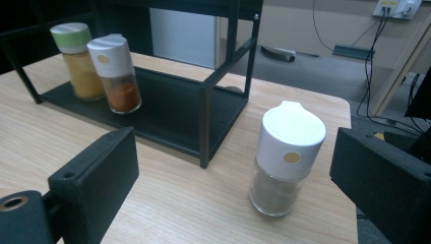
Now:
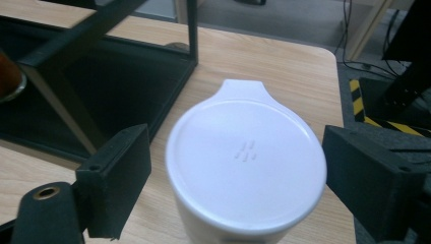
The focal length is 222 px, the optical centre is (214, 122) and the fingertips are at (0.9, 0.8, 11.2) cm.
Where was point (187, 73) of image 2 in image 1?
[242, 106]
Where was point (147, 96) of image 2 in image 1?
[216, 118]
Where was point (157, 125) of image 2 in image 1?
[223, 136]
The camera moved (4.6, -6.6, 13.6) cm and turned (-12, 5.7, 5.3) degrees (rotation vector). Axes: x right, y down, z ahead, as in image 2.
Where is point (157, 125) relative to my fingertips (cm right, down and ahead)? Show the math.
Match in image 1: (223, 136)
Lens distortion: small
Corrected for the turn = (223, 136) rotated by (12, -5.7, -5.3) degrees = (200, 89)
Disparity in x = 200 - 157 = 43 px
Pixels from centre = 200 - 214 = -14 px
Depth = (focal length * move right - pixels from centre * move ahead) / disparity = (222 * 4.6 - (-14) * 13.6) / 43 = (1021.2 - (-190.4)) / 43 = 1211.6 / 43 = 28.2 cm
Right of the camera = (x - centre x) * depth / focal length = (157 - 214) * 28.2 / 222 = -7.2 cm
Down from the camera = (y - centre y) * depth / focal length = (125 - 122) * 28.2 / 222 = 0.4 cm
From the fingertips = (right, down, depth) - fingertips = (-7.2, 0.4, 28.2) - (0.9, 0.8, 11.2) = (-8.1, -0.4, 17.0) cm
Would closing now pinch that exact spot? no
